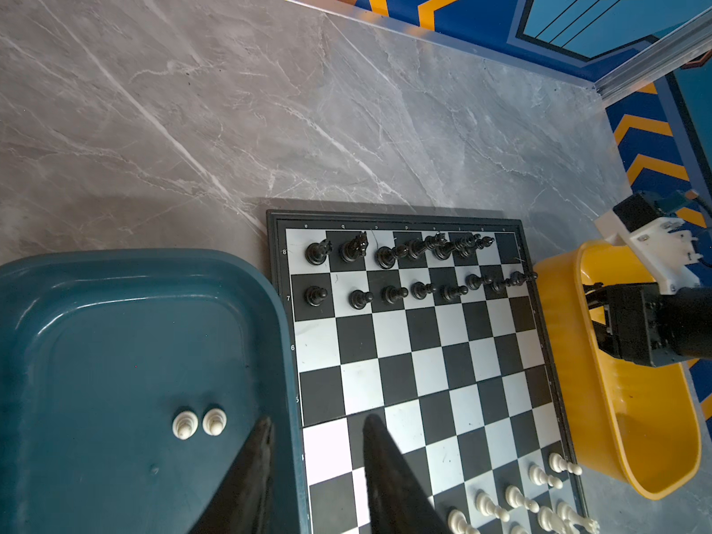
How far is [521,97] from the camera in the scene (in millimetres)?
499

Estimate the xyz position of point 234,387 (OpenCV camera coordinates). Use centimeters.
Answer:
(-9.2, 8.4, 21.6)

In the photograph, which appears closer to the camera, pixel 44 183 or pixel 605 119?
pixel 44 183

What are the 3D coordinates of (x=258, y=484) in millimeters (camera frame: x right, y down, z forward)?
(-24, 49, 70)

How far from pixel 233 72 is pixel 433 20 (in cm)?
32.9

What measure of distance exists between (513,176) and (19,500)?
0.56 metres

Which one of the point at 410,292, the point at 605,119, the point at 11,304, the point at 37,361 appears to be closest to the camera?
the point at 11,304

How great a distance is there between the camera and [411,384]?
0.27 metres

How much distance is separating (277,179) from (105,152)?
5.24 inches

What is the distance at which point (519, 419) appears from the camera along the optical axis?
12.89 inches

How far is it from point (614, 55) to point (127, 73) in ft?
2.64

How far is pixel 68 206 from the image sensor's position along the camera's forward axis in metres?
0.19

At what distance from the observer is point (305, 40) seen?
0.32 m

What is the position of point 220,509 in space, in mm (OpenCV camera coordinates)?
(-28, 46, 58)

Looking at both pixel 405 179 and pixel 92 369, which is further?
pixel 405 179

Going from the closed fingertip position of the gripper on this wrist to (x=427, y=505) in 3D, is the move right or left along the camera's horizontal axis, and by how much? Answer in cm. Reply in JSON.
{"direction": "right", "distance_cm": 2.7}

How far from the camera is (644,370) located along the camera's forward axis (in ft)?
1.42

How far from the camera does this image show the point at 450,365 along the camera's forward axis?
0.30 meters

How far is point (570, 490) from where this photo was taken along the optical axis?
344 millimetres

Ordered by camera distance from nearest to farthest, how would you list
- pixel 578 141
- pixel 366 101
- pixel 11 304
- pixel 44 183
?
pixel 11 304 → pixel 44 183 → pixel 366 101 → pixel 578 141

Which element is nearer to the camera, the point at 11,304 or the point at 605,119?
the point at 11,304

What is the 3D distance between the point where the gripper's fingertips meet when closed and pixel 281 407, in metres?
0.10

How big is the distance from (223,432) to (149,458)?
47mm

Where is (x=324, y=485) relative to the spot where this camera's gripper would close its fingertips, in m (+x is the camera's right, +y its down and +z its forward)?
(-0.012, 0.100, 0.126)

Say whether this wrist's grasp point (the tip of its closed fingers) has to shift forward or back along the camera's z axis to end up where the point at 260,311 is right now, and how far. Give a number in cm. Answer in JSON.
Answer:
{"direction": "forward", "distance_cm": 10.7}

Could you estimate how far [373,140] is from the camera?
1.102ft

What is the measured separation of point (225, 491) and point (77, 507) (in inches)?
7.57
